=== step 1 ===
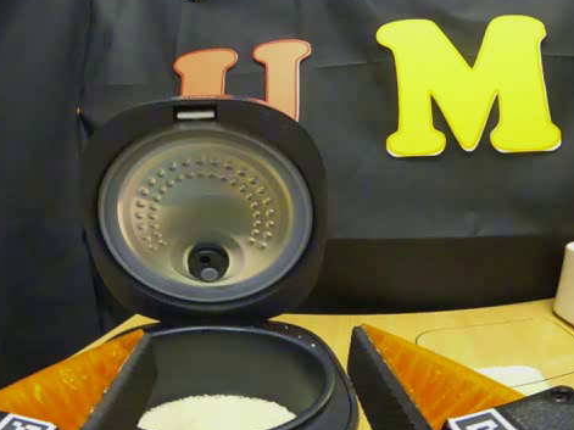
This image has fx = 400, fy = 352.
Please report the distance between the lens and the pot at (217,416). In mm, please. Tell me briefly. 337 millimetres from the camera.
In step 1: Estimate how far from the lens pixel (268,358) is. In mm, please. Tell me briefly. Pixel (268,358) sits about 358 millimetres away.
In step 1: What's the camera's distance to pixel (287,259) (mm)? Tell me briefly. 370 millimetres, roughly.
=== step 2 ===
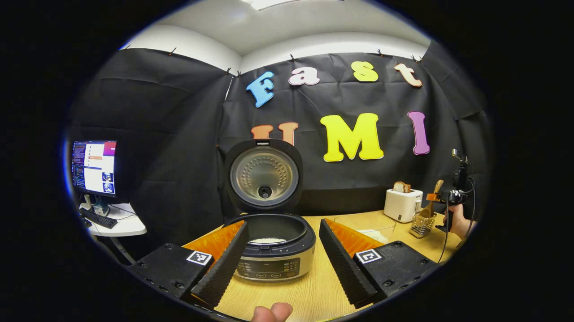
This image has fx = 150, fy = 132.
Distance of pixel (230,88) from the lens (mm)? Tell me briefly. About 1034 millimetres.
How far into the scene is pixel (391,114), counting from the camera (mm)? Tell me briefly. Its depth is about 603 millimetres.
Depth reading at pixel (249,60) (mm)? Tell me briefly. I'd estimate 1195 millimetres.
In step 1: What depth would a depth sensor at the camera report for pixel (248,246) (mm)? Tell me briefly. I'd estimate 367 millimetres.
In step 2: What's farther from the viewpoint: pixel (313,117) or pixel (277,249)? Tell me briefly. It would be pixel (313,117).
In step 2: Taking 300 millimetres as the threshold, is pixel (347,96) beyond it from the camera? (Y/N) Y
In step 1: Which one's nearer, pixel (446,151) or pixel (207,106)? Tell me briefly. The nearer one is pixel (207,106).
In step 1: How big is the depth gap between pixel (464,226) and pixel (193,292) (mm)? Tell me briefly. 286 millimetres.
